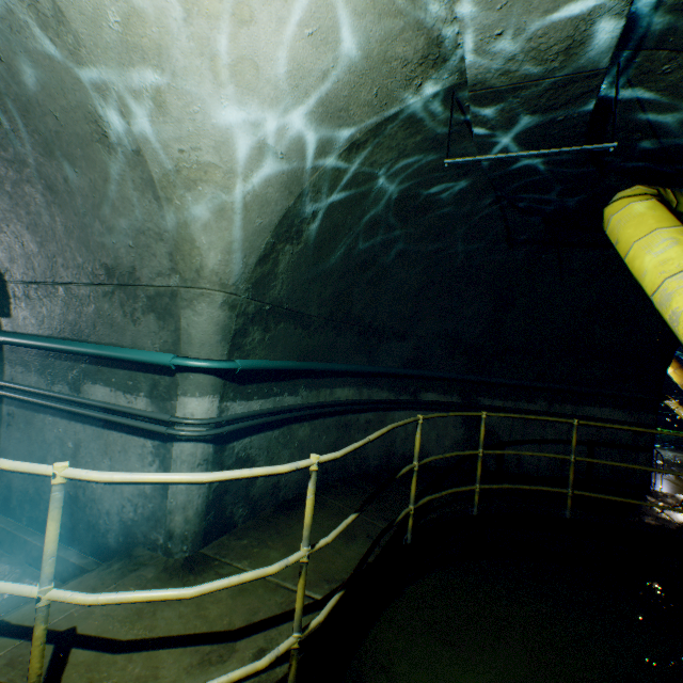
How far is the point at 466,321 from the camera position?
591cm

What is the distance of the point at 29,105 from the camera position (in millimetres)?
2473

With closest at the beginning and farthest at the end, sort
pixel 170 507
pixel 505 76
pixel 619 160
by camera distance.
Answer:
pixel 505 76, pixel 170 507, pixel 619 160

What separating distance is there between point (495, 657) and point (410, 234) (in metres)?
4.62

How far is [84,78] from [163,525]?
3313 millimetres

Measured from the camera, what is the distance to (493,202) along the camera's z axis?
4.10 m

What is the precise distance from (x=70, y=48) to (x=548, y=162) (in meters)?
3.67

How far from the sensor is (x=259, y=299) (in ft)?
10.6

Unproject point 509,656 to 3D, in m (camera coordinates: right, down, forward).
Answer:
(1.67, 3.13, 3.39)

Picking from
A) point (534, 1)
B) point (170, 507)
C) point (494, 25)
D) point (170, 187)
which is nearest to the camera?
point (534, 1)

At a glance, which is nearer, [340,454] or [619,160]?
[340,454]

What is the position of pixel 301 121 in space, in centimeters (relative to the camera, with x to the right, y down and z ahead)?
(-28, -153, 238)

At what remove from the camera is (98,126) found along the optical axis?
241cm

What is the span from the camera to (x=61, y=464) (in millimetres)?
1439

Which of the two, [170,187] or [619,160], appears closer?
[170,187]

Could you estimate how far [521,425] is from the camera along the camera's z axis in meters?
6.16

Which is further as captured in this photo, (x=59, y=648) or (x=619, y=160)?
(x=619, y=160)

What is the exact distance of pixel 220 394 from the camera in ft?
9.90

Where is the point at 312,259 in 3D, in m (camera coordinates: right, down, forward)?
(-0.31, -0.87, 3.63)

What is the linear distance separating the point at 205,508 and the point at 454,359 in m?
4.57

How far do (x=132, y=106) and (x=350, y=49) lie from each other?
1.44 metres

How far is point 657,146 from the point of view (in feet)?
9.04

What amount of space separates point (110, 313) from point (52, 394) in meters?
1.04
